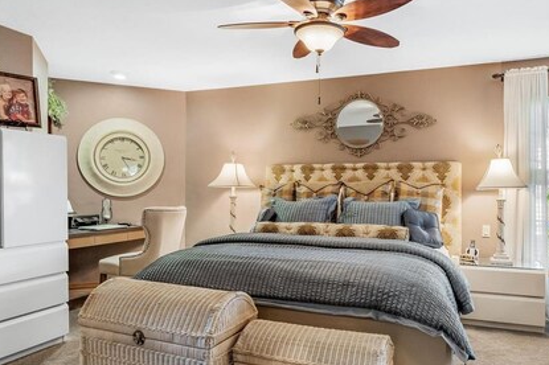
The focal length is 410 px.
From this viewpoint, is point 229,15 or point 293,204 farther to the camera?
point 293,204

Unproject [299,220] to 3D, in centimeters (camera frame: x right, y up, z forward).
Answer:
(25, -36, 380)

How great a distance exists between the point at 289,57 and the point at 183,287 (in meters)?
2.60

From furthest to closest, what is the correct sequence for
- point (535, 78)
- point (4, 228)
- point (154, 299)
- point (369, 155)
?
point (369, 155) > point (535, 78) > point (4, 228) > point (154, 299)

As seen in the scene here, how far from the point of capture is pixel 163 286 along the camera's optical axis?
2270 millimetres

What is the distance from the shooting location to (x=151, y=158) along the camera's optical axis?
17.3 ft

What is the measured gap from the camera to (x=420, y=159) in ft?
13.8

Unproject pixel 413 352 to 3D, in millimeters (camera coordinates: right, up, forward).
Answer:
(722, -881, 2004)

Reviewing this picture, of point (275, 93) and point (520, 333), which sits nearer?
point (520, 333)

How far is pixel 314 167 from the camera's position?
4.61 meters

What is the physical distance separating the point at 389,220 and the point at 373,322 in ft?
5.08

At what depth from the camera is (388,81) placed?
439cm

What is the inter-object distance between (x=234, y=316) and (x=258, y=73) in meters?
3.13

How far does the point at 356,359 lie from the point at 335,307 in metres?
0.37

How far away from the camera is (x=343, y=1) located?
2.55 m

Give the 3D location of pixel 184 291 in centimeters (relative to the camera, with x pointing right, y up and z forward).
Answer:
(-47, -58, 218)

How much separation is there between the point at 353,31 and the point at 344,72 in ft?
6.00

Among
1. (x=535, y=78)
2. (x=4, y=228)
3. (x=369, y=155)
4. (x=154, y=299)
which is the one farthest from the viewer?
(x=369, y=155)

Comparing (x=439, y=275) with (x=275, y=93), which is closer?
(x=439, y=275)

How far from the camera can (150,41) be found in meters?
3.70

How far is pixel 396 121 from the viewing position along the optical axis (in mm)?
4345

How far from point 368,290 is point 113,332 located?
4.41ft

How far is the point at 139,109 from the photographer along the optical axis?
17.3ft
